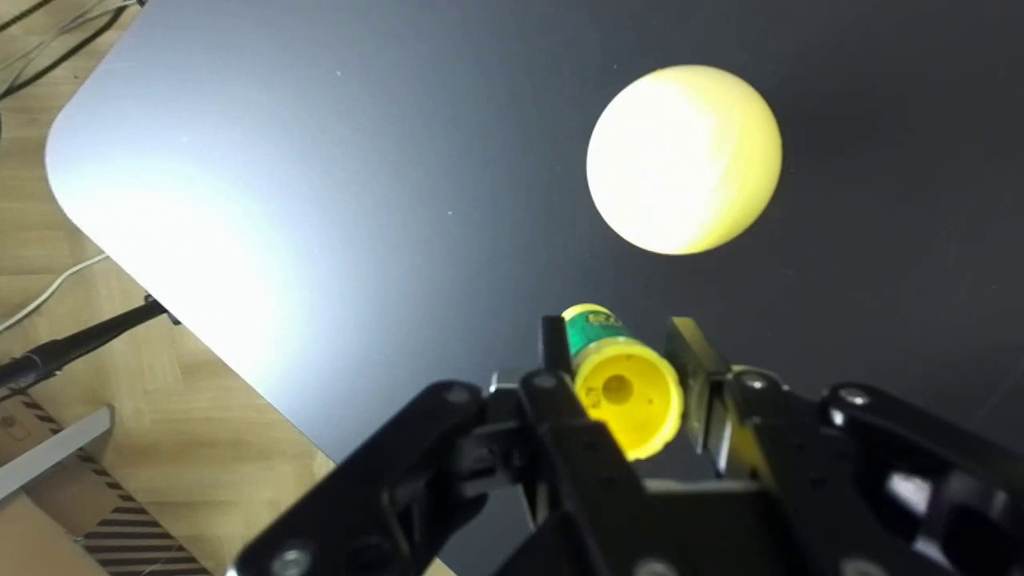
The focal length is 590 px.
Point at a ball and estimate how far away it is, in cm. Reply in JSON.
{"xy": [684, 150], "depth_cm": 21.4}
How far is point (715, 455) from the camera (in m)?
0.14
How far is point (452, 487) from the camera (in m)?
0.12
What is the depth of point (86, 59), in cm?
113.0
